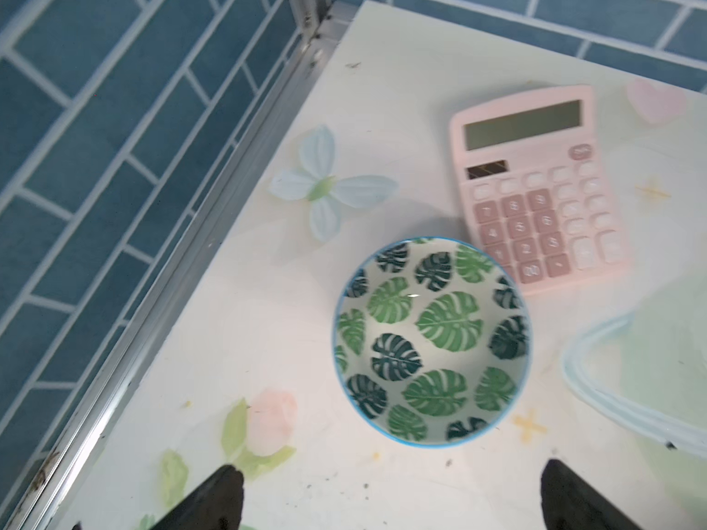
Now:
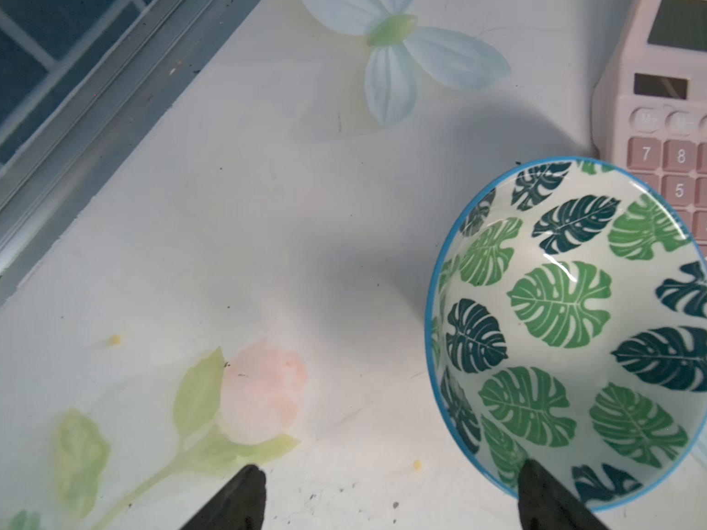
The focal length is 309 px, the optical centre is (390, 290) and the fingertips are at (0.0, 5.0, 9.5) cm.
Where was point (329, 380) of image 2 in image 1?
[310, 406]
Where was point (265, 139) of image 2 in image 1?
[258, 270]
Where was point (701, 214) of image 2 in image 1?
[543, 237]
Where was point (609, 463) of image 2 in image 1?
[473, 416]
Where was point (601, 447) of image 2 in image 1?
[473, 408]
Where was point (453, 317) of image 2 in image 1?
[377, 347]
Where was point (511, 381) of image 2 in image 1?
[427, 382]
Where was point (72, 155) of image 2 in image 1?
[163, 305]
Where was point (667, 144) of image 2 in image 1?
[502, 201]
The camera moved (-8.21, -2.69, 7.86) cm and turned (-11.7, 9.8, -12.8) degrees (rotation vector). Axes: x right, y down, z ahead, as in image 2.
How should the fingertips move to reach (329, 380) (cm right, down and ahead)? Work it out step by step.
Match in image 1: (310, 406)
Lens distortion: small
With the camera's turn undone = (310, 406) rotated by (11.7, -9.8, 12.8) degrees = (238, 317)
Shift in x = 238 - 329 = -91 px
Pixels from centre = 238 - 390 = -152 px
Depth = (focal length × move right - pixels from centre × move ahead) / shift = (309 × (-8.21) - (-152) × 7.86) / (-91) = (-2536.89 - (-1194.72)) / (-91) = -1342.17 / (-91) = 14.7 cm
Right of the camera ≈ -2.9 cm
Down from the camera ≈ 4.0 cm
Offset = (right, down, depth) - fingertips = (-2.9, 4.0, 14.7) - (0.0, 5.0, 9.5) = (-2.9, -1.0, 5.2) cm
Between the fingers? no
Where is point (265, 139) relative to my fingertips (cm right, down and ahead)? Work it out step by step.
Match in image 1: (258, 270)
Lens distortion: small
With the camera's turn undone = (258, 270) rotated by (11.7, -9.8, 12.8) degrees = (199, 160)
Shift in x = 199 - 265 = -66 px
Pixels from centre = 199 - 390 = -191 px
Depth = (focal length × move right - pixels from centre × move ahead) / shift = (309 × (-8.21) - (-191) × 7.86) / (-66) = (-2536.89 - (-1501.26)) / (-66) = -1035.63 / (-66) = 15.7 cm
Right of the camera ≈ -6.4 cm
Down from the camera ≈ -7.2 cm
Offset = (right, down, depth) - fingertips = (-6.4, -7.2, 15.7) - (0.0, 5.0, 9.5) = (-6.4, -12.2, 6.2) cm
Between the fingers? no
